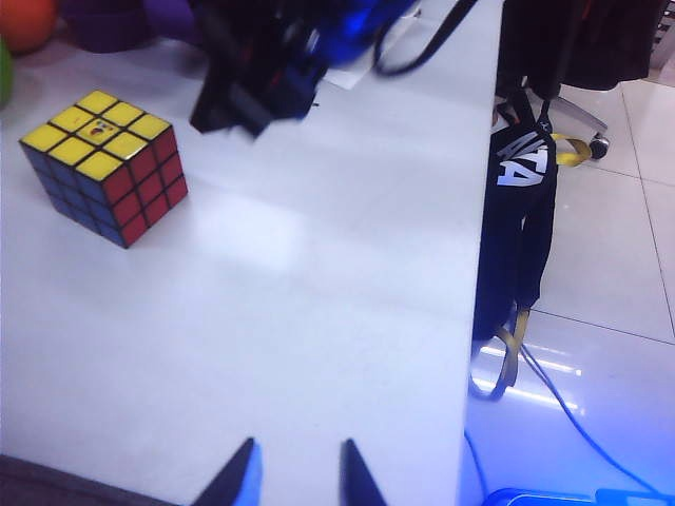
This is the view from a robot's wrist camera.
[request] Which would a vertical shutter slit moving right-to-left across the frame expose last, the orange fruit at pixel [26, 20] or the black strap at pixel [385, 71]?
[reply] the orange fruit
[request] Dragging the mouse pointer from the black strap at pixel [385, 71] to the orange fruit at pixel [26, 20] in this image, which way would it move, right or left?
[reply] left
